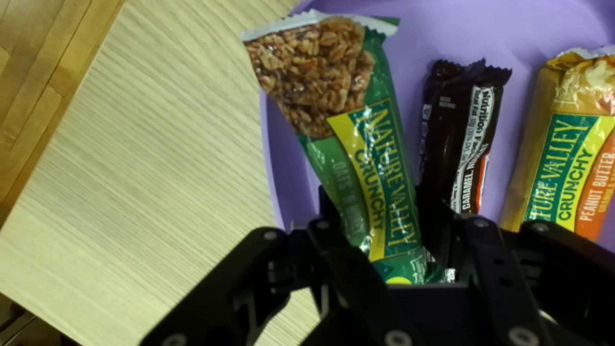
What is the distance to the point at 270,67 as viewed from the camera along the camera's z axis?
12.3 centimetres

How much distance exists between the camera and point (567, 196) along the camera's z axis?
0.164 meters

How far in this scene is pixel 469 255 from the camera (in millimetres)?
103

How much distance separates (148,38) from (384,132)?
0.142 metres

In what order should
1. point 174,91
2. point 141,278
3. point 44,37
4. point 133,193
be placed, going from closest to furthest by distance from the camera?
point 174,91 < point 133,193 < point 141,278 < point 44,37

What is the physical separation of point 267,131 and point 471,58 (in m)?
0.106

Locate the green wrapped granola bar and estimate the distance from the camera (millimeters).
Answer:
(370, 158), 135 millimeters

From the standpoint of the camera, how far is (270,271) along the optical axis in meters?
0.112

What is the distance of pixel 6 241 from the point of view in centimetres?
26.6

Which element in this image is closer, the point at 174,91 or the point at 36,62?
the point at 174,91

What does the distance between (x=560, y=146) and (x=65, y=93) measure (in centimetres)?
123.0

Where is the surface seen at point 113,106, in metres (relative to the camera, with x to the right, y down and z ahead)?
(-0.118, -0.037, 0.210)

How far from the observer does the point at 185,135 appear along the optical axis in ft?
0.694

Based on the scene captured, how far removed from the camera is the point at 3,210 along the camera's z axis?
124.6 centimetres

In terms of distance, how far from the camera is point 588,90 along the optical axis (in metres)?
0.147

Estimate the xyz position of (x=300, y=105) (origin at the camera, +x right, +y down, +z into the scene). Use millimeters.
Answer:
(-4, -23, 127)

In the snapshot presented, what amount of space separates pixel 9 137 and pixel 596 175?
1.456 metres

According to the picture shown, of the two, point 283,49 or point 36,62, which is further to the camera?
point 36,62
